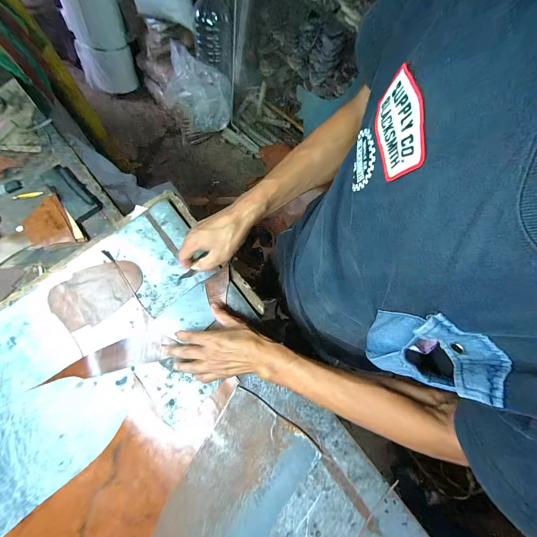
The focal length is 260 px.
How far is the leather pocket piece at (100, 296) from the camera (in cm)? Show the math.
Endpoints: (57, 318), (136, 264)
Physical span ≈ 17.4 cm
Span in pixels = sqrt((136 - 57)^2 + (318 - 264)^2) = 96 px
Depth = focal length * physical span / span in pixels = 260 * 17.4 / 96 = 47.1 cm
